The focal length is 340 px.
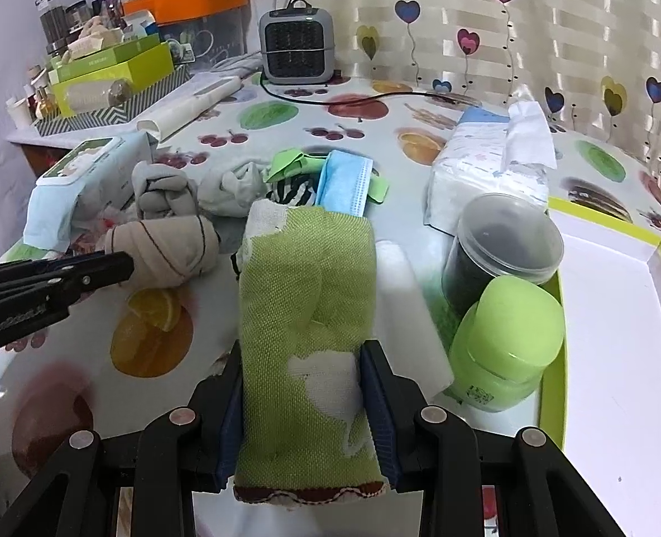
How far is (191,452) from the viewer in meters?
0.07

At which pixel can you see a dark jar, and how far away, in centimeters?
(500, 252), 17.2 centimeters

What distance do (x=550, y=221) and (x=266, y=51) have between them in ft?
1.61

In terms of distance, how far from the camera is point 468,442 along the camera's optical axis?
0.222ft

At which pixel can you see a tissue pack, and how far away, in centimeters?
[490, 169], 21.3 centimeters

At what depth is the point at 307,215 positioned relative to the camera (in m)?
0.12

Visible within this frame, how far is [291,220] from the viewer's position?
4.82 inches

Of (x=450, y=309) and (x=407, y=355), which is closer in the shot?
(x=407, y=355)

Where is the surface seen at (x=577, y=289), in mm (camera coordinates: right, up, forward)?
(197, -17, 221)

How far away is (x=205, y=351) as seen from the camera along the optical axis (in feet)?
0.66

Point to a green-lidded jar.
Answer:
(507, 330)

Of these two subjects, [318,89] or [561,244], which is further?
[318,89]

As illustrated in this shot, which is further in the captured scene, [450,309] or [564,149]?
[564,149]

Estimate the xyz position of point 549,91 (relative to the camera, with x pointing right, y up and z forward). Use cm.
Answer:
(42.4, 33.0, 49.1)

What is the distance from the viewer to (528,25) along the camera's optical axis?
431 mm

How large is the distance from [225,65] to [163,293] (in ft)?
2.16

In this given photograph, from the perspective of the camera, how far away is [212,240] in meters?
0.23

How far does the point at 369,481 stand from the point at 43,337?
267 mm

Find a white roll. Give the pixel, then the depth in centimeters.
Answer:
[403,281], 19.6 centimeters

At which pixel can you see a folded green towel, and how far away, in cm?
(306, 302), 11.2 cm

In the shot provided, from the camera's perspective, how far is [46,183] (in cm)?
23.6

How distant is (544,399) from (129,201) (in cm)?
39.8
